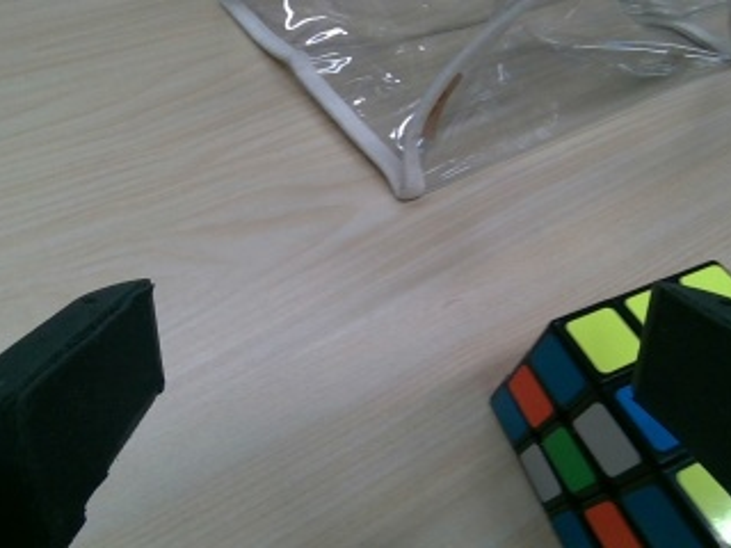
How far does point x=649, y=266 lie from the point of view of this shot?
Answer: Approximately 20.9 cm
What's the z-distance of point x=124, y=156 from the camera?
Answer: Approximately 22.4 cm
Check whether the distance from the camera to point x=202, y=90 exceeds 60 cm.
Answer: No
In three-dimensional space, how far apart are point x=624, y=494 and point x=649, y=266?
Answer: Approximately 12.4 cm
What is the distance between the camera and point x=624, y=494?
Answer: Approximately 11.4 cm
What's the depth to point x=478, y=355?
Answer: Approximately 17.9 cm
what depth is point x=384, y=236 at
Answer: Approximately 20.7 cm
